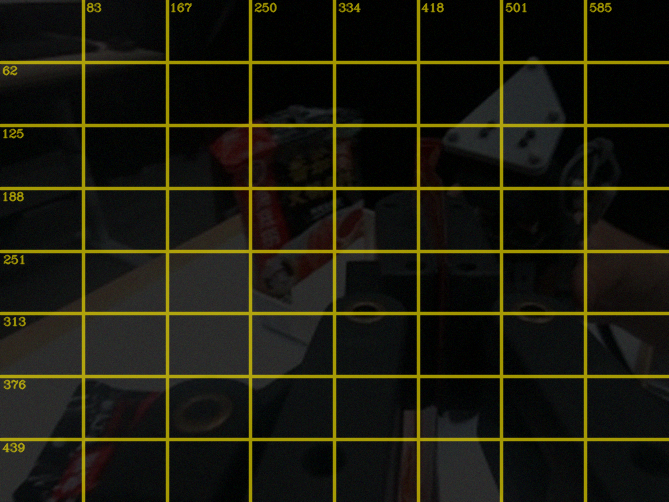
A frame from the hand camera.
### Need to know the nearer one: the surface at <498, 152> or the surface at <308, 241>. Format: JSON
{"estimate": "surface at <498, 152>"}

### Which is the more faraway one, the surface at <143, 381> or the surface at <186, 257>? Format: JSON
{"estimate": "surface at <186, 257>"}

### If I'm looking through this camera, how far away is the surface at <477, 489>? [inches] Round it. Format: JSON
{"estimate_in": 14}

